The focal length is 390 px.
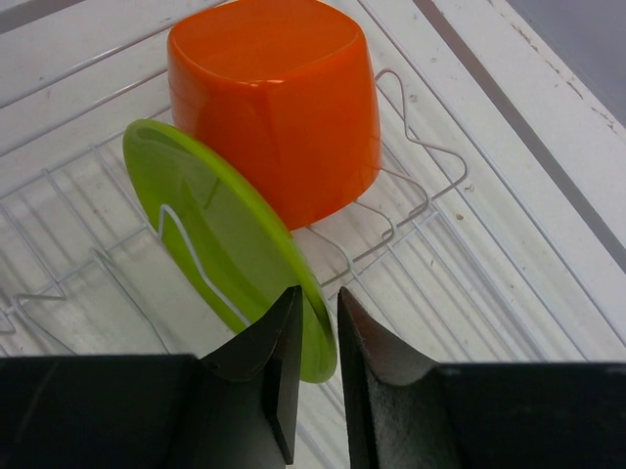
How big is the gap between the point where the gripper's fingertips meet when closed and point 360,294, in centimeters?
13.9

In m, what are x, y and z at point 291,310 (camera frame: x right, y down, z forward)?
(-0.009, 0.022, 0.123)

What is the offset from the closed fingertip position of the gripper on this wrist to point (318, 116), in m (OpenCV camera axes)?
(0.000, -0.073, 0.020)

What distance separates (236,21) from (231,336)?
18.6 cm

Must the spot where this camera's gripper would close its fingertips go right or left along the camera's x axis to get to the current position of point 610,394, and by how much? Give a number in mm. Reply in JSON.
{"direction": "right", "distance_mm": 26}

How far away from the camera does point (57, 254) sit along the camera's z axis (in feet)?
0.80

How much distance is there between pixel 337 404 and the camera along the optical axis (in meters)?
0.26

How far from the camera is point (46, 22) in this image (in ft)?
0.90

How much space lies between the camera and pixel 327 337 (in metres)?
0.15

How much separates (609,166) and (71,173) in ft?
1.50

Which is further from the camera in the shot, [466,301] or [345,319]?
[466,301]

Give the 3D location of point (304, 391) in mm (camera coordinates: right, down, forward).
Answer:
(-11, 103, 261)

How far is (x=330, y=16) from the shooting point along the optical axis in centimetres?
17.9

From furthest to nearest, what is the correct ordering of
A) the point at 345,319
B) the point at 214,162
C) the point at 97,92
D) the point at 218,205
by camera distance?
1. the point at 97,92
2. the point at 218,205
3. the point at 214,162
4. the point at 345,319

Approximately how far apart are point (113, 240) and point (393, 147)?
8.64 inches

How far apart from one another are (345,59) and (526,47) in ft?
0.98

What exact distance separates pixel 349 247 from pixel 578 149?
24.9 centimetres

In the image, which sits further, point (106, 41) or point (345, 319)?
point (106, 41)

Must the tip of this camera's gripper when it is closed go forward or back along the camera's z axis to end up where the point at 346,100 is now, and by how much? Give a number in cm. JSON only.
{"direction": "forward", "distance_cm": 2.5}

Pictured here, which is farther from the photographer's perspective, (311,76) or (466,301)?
(466,301)

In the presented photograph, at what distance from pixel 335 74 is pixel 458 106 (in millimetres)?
213

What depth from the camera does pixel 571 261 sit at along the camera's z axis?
33.1 centimetres

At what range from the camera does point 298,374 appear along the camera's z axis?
12.5 centimetres

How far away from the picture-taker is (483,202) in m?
0.32

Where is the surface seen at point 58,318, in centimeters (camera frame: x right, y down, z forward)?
(-16.4, 4.8, 23.7)

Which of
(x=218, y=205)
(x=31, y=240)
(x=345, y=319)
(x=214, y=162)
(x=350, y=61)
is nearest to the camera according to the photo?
(x=345, y=319)

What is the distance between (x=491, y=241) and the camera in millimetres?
317
